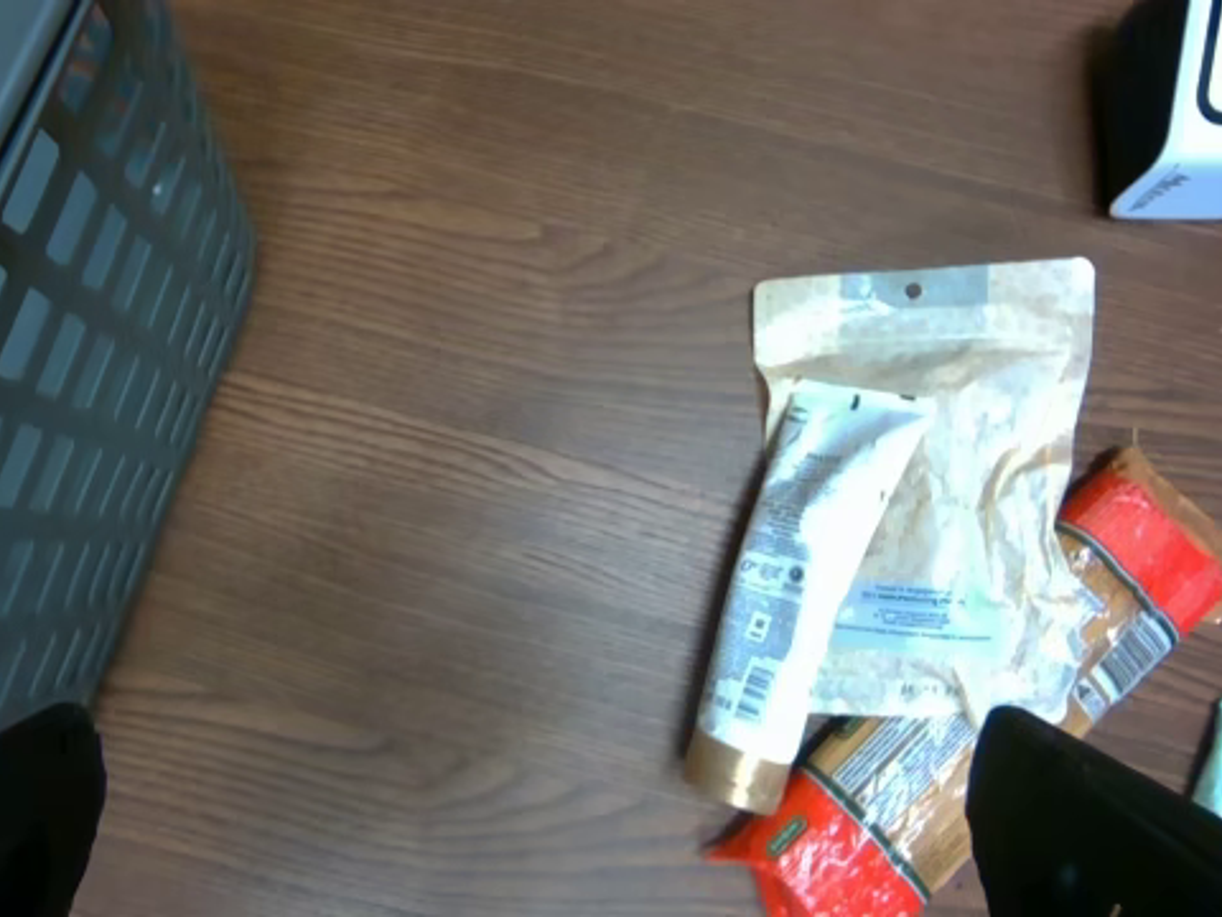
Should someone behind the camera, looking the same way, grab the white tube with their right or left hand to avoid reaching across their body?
Right.
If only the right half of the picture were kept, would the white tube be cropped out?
No.
